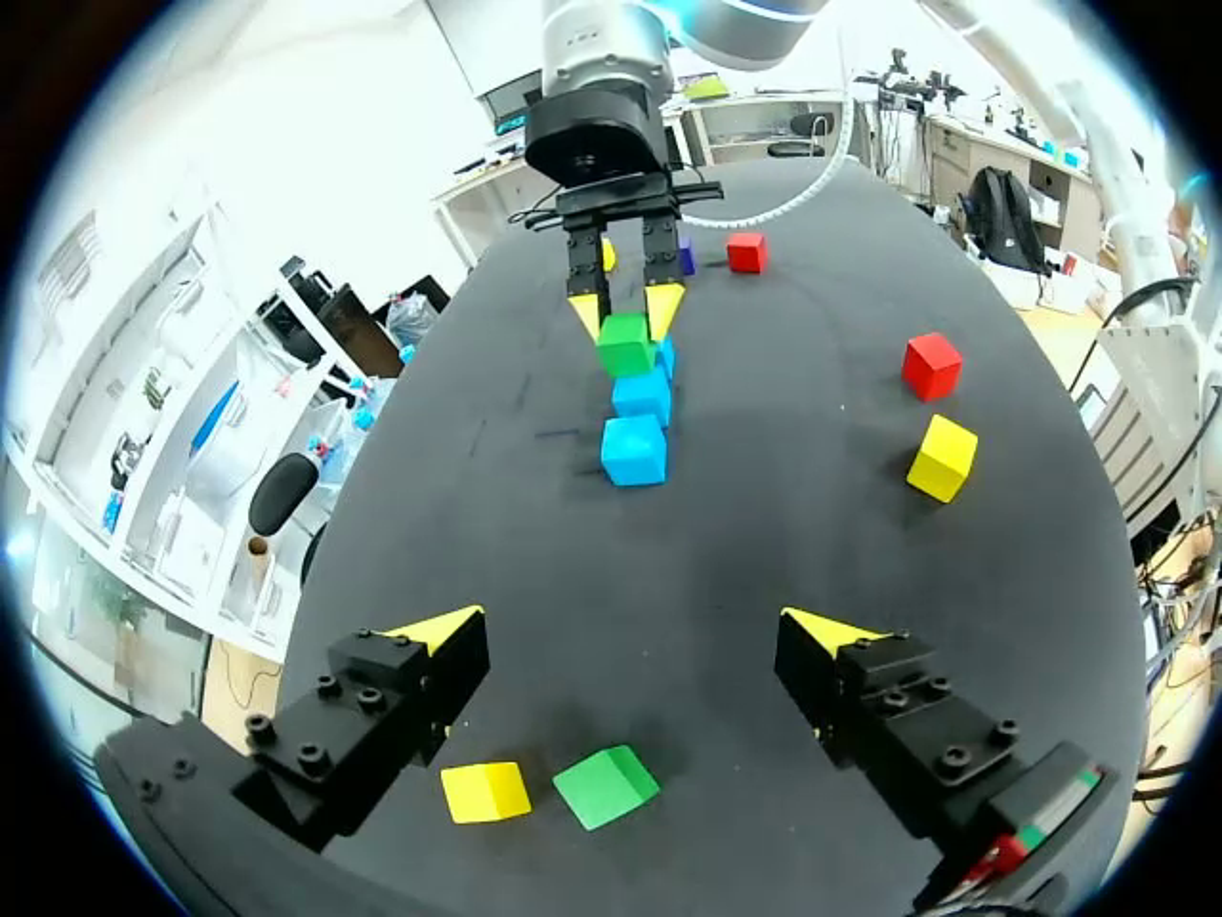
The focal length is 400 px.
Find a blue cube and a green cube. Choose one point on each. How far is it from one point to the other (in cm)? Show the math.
Blue cube: pixel (634, 440), depth ~ 22.4 cm
Green cube: pixel (625, 348), depth ~ 23.6 cm
Offset in the image plane ~ 5.7 cm
Depth offset = 23.6 - 22.4 = 1.2 cm
Total distance = sqrt(offset in the image plane**2 + depth offset**2) = sqrt(5.7**2 + 1.2**2) = 5.8 cm
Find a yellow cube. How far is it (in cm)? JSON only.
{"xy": [940, 472], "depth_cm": 16.3}
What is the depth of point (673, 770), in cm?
14.5
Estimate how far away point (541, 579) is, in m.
0.224
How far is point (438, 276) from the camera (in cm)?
237.4
